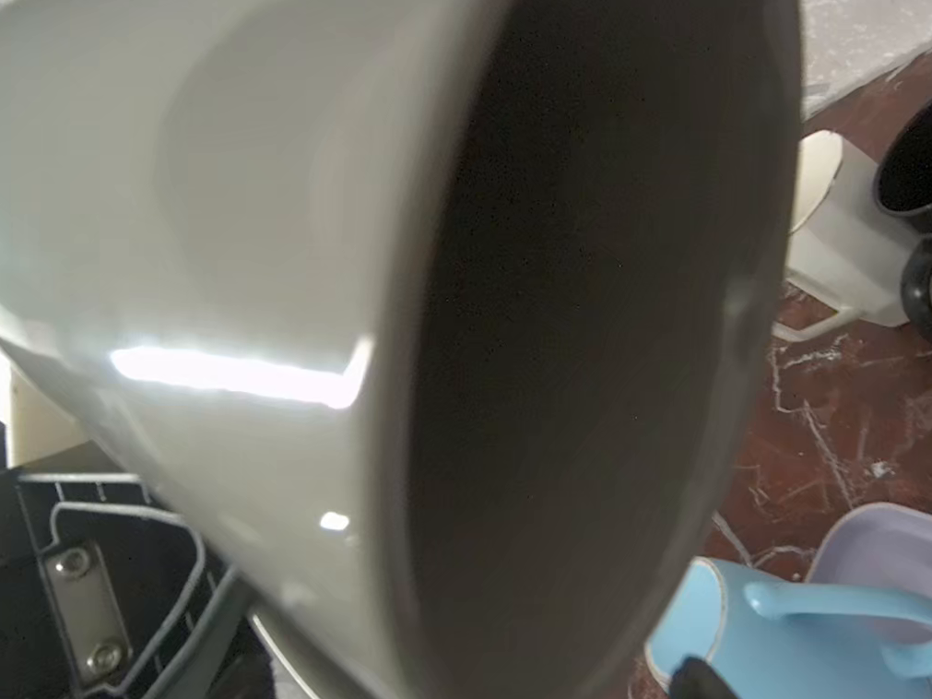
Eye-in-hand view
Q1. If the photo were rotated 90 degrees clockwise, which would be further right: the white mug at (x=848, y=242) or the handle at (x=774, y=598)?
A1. the white mug

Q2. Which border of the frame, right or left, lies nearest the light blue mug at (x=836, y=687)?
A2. right

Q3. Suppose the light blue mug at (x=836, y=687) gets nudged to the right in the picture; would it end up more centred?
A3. no

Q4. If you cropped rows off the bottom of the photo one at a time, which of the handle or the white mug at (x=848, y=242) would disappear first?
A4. the handle

